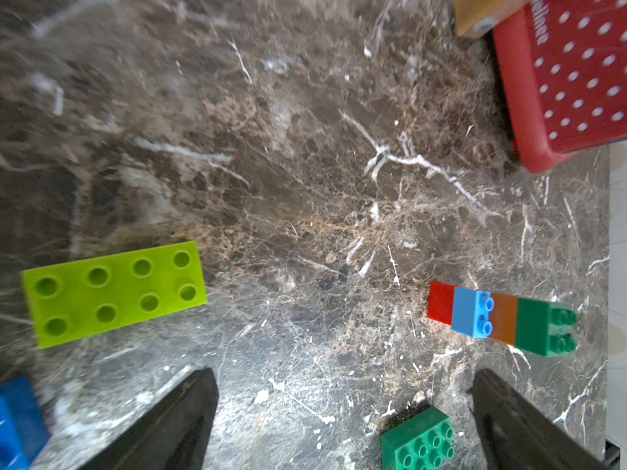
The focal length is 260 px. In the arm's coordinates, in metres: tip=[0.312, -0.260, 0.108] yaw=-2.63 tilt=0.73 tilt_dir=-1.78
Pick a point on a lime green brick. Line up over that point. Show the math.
Lime green brick: pixel (114, 292)
Going straight down, the gripper lands at: (270, 323)
Offset right in the image ≈ -0.077 m
Offset up in the image ≈ 0.027 m
Image right, in the arm's axes = (cos(yaw), sin(yaw)) = (cos(-2.63), sin(-2.63)) = (-0.872, -0.490)
Image up, in the arm's axes = (-sin(yaw), cos(yaw)) = (0.490, -0.872)
Move = offset right × image right + offset up × image up = -0.077 × (-0.872, -0.490) + 0.027 × (0.490, -0.872) = (0.080, 0.014) m
Target = tip + move = (0.312, -0.260) + (0.080, 0.014) = (0.392, -0.246) m
Distance to move = √(0.080² + 0.014²) = 0.081 m
Already lined up (within 0.02 m)? 0.081 ≥ 0.02, so no
